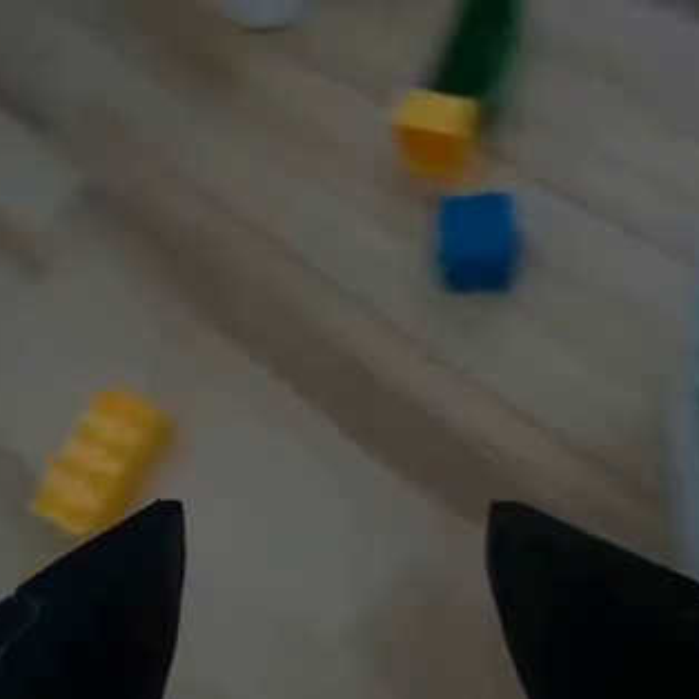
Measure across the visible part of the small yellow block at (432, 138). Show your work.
Actual size ≈ 3.5 cm
Endpoints: (425, 174), (441, 95)
Apparent size = √((441 − 425)² + (174 − 95)²) = 81 px
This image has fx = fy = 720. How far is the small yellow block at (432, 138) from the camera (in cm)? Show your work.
Distance from the camera = focal length × actual size / apparent size = 720 × 3.5 / 81 = 31.1 cm
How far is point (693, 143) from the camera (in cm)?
31.4
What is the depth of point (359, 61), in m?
0.38
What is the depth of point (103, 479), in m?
0.31
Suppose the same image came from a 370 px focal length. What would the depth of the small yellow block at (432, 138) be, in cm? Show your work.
Distance from the camera = focal length × actual size / apparent size = 370 × 3.5 / 81 = 16.0 cm
